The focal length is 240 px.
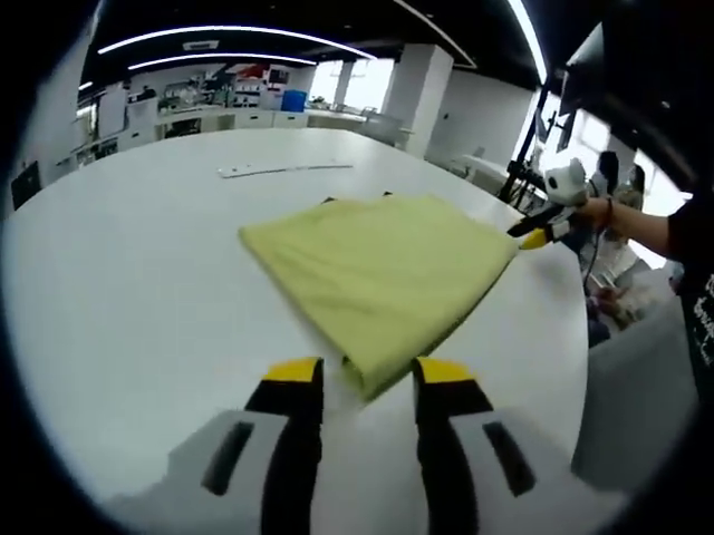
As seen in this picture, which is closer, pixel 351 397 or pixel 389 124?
pixel 351 397

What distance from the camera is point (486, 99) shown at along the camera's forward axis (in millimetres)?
3689

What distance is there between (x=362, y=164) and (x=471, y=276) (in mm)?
412

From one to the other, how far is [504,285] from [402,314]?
168 millimetres

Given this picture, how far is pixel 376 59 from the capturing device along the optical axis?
14.443 ft

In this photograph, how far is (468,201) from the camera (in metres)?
0.52

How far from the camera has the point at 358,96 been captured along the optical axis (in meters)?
5.03

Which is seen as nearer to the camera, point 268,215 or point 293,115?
point 268,215

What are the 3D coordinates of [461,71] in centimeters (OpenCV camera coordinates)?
(221.2, -439.6, 378.3)

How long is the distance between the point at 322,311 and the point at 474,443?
134 mm

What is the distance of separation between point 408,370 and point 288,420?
10.2 cm

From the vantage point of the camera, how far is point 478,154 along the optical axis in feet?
9.43

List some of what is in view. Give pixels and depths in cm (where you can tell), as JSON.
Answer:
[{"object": "white table", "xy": [134, 290]}, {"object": "yellow-green garment", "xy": [379, 272], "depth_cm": 21.5}, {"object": "thin white strip", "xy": [283, 169], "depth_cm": 40.6}, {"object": "dark sleeve", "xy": [687, 240]}]

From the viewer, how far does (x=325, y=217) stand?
27.6cm

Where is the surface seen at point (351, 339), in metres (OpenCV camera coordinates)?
(-0.009, 0.052, 0.152)

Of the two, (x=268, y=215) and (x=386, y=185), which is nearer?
(x=268, y=215)

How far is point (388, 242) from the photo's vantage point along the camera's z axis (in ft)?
0.87

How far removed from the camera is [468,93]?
390.2cm
